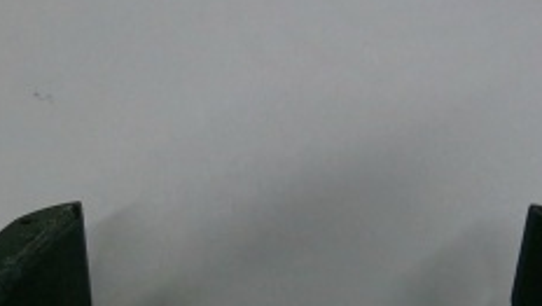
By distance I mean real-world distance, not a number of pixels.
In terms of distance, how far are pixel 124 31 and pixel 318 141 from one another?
0.217 ft

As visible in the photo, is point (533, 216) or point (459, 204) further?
point (459, 204)

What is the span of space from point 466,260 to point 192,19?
3.89 inches

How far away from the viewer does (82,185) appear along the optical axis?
4.93 inches

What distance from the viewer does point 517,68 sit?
5.52 inches

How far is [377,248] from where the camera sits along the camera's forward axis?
116mm

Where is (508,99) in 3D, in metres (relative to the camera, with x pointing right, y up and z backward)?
(0.062, 0.014, -0.135)

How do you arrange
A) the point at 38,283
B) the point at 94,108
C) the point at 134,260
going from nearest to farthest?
the point at 38,283 < the point at 134,260 < the point at 94,108

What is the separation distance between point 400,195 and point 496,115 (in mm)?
35

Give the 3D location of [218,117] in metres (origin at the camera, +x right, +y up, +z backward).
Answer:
(-0.014, 0.009, -0.134)

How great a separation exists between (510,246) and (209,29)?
0.098 meters

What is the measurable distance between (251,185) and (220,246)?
0.017 m

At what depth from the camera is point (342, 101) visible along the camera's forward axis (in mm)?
136

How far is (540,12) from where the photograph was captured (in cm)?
15.0

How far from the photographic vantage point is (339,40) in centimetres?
14.6

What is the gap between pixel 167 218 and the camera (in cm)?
12.1

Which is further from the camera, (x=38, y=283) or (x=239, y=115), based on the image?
(x=239, y=115)

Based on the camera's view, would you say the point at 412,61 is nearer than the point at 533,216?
No

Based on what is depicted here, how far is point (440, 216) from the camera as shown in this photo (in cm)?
12.0

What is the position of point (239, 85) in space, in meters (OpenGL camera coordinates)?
(-0.009, 0.018, -0.139)

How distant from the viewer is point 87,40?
14.8cm

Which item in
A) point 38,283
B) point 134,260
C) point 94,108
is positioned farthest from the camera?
point 94,108

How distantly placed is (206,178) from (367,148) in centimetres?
4.1
